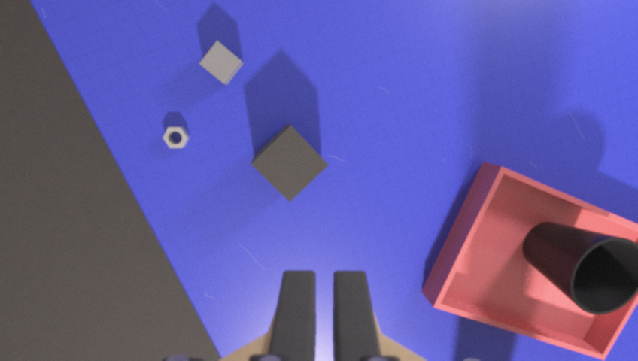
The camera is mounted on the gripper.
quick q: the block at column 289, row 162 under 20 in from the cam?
yes
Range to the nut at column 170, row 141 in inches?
12.6 in
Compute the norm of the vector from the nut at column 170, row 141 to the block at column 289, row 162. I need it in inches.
4.7 in
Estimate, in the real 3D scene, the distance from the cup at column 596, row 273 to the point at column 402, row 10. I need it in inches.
13.6 in
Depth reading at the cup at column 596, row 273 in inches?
14.5 in
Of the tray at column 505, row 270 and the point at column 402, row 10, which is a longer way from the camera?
the tray at column 505, row 270
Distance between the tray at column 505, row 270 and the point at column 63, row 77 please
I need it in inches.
40.2 in
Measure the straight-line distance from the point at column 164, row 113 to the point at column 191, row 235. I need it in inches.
4.9 in
